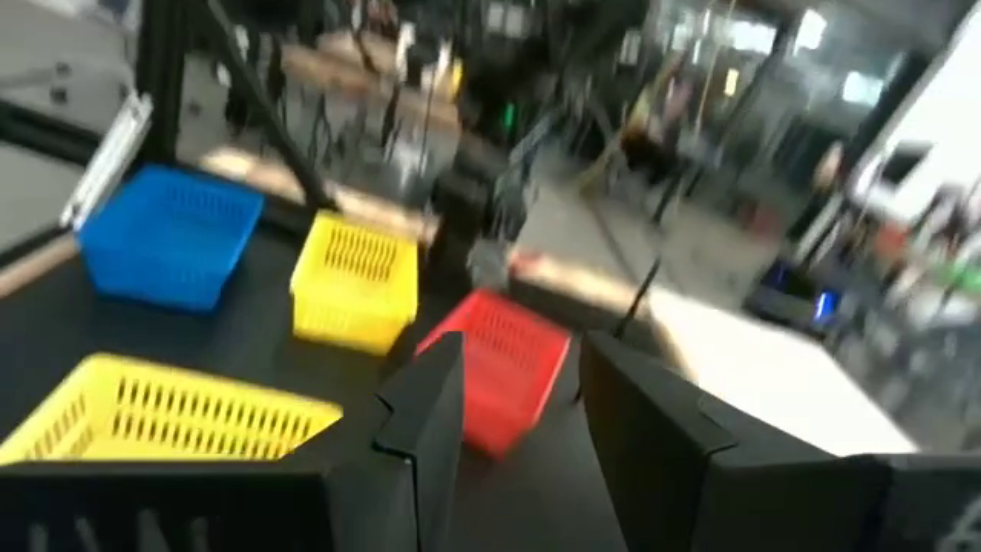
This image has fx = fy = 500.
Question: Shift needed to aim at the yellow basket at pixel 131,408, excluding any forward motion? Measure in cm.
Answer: 23.4 cm left and 13.2 cm down to line up with the yellow basket at pixel 131,408.

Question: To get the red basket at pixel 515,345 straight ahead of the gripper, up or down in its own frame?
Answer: To aim directly at the red basket at pixel 515,345, the end effector must shift, in its own frame, down.

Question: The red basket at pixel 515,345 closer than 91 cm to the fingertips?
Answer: yes

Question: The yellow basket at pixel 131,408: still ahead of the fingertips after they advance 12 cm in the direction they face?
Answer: yes

